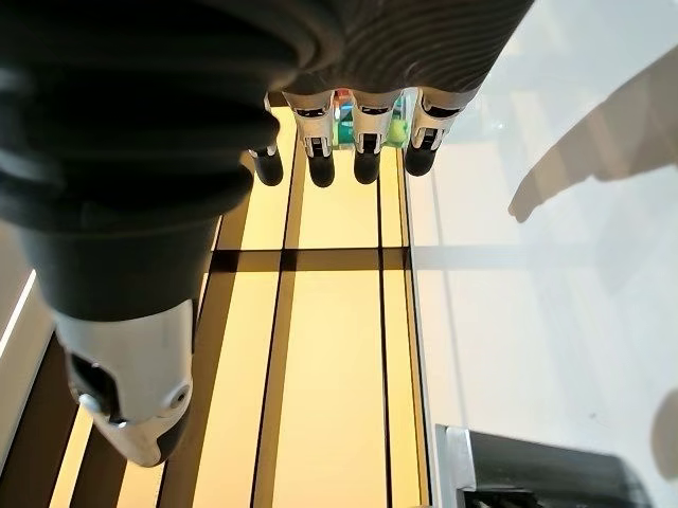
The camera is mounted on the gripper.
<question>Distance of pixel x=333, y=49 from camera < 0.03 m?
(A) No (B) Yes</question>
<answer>A</answer>
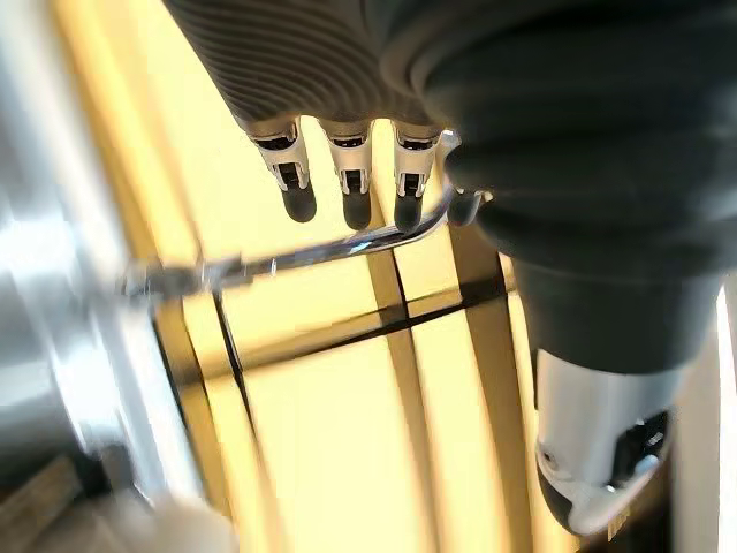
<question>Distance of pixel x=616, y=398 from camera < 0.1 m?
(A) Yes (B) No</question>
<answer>A</answer>
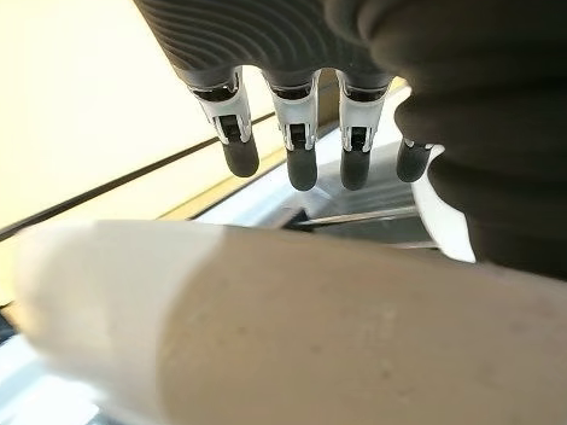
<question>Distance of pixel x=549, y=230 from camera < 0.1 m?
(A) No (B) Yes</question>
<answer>B</answer>
